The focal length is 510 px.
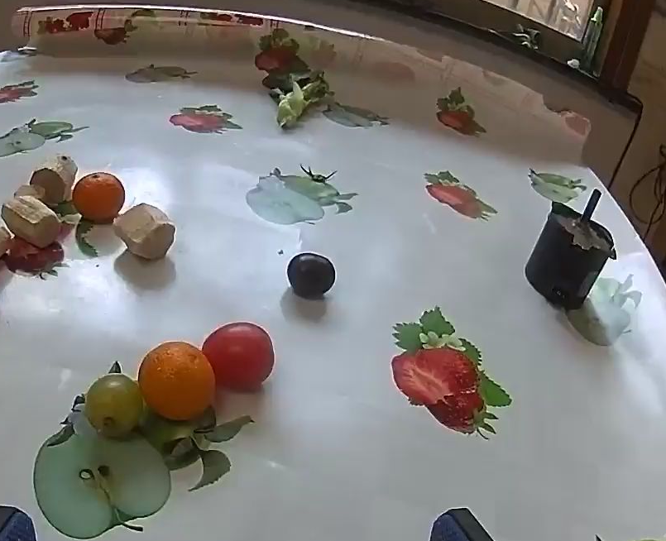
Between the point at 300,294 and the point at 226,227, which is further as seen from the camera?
the point at 226,227

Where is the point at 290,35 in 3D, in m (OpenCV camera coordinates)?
(-0.045, -0.344, 0.687)

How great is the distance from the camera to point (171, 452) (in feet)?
0.657

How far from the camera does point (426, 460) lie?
232mm

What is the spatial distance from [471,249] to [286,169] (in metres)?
0.172

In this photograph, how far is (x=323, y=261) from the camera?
0.302 metres

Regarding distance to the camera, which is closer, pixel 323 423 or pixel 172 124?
pixel 323 423

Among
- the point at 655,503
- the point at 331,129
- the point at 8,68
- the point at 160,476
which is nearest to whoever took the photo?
the point at 160,476

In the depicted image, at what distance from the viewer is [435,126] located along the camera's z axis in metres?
0.667

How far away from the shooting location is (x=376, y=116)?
2.093 feet

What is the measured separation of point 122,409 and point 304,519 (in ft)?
0.293

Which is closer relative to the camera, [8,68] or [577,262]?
[577,262]

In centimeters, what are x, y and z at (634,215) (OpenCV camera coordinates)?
(94.6, -21.3, 139.1)

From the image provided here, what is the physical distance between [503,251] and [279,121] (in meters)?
0.273

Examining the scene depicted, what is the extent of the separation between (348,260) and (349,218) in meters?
0.058

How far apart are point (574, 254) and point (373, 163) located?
222 mm

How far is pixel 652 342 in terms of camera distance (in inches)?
13.34

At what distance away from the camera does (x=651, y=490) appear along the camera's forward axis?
0.250 meters

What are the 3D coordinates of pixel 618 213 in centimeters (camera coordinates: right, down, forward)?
(31.3, -7.5, 49.3)

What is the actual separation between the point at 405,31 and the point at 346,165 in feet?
3.356

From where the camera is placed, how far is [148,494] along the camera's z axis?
182 mm

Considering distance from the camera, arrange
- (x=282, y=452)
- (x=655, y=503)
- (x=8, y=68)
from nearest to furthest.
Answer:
1. (x=282, y=452)
2. (x=655, y=503)
3. (x=8, y=68)

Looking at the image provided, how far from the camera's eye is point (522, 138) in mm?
714
